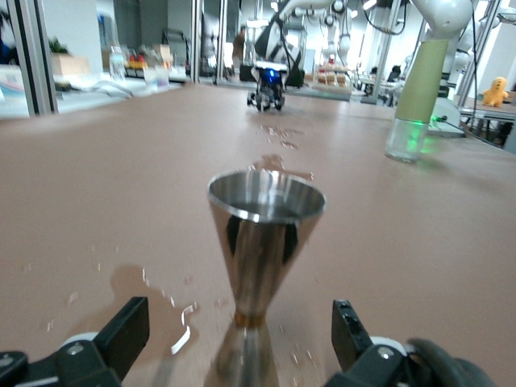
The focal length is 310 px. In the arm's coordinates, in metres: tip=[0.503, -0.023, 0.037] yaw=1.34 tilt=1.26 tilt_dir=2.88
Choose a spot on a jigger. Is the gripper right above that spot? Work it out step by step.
Jigger: pixel (280, 201)
Where the gripper would land: (240, 315)
Gap right in the picture: about 0.014 m
Gap up in the picture: about 0.003 m
Picture right, in the arm's axes = (cos(yaw), sin(yaw)) = (cos(1.34), sin(1.34)) = (0.229, 0.973)
Picture up, in the arm's axes = (-sin(yaw), cos(yaw)) = (-0.973, 0.229)
Move = gap right * picture right + gap up * picture up = 0.014 * (0.229, 0.973) + 0.003 * (-0.973, 0.229) = (0.000, 0.014) m
Target = tip + move = (0.503, -0.023) + (0.000, 0.014) = (0.503, -0.009) m
Distance to move = sqrt(0.000^2 + 0.014^2) = 0.014 m
Lined up (within 0.02 m)? 0.014 < 0.02, so yes
